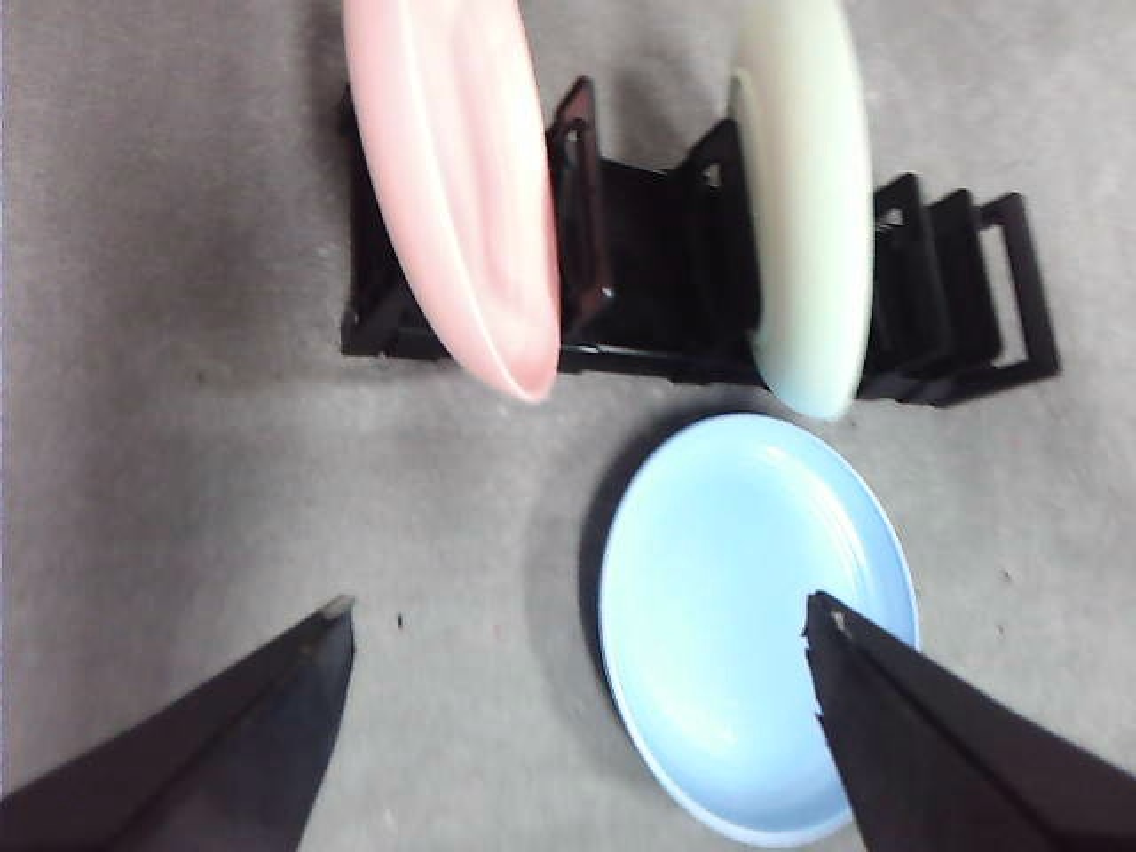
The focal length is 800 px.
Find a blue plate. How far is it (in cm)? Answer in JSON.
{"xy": [742, 519], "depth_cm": 42.5}
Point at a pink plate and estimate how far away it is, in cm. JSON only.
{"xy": [490, 265], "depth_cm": 32.3}
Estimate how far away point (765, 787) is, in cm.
38.8
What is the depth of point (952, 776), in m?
0.082
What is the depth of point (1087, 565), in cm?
56.8
